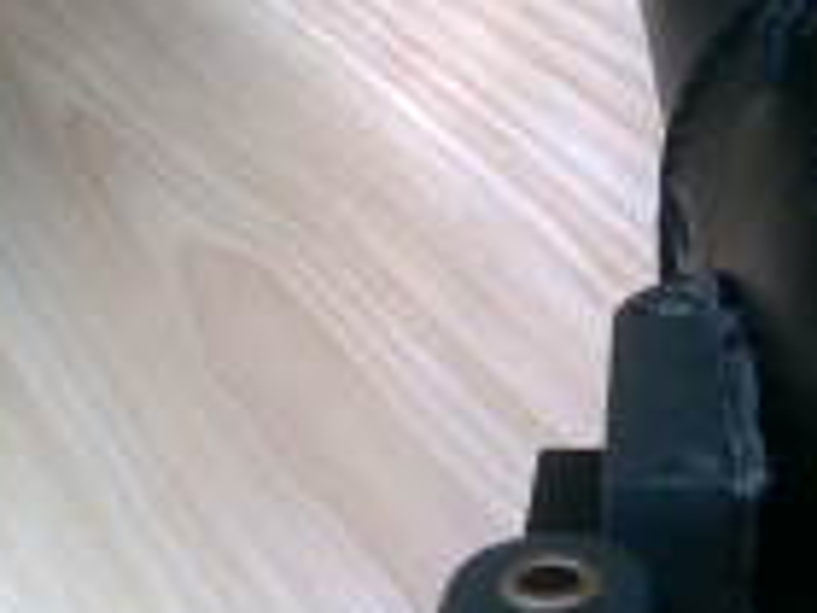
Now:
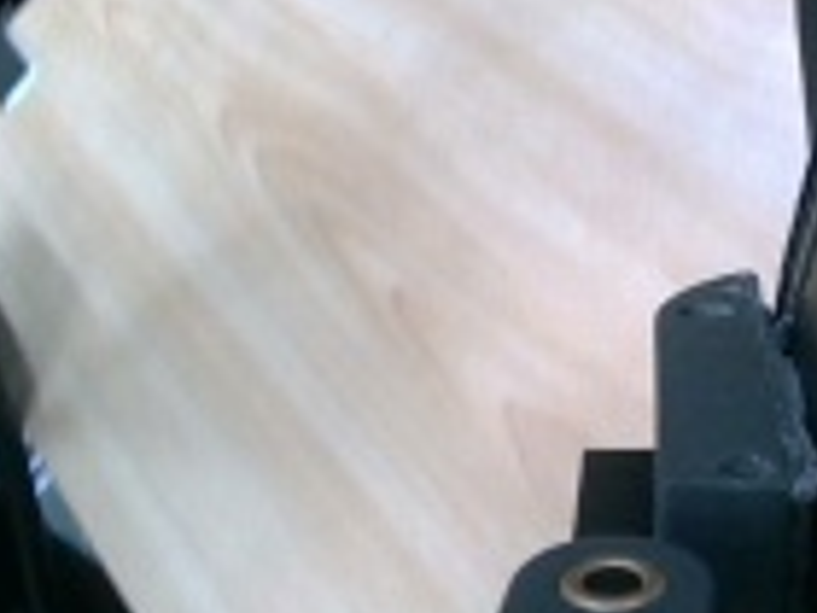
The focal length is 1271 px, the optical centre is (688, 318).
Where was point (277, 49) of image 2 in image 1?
out of view
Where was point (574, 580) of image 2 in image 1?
on the gripper
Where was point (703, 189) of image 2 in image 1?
out of view
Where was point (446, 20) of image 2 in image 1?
out of view
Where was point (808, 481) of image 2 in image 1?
on the gripper
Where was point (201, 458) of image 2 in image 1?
out of view
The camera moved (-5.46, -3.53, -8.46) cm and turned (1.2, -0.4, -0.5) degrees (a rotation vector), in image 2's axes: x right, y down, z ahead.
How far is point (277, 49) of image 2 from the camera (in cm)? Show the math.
In image 1: out of view, so can't triangulate
Depth by eye: about 44.4 cm
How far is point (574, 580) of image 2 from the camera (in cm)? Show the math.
In image 1: it moves with the camera, so can't triangulate
Depth by eye: about 7.6 cm
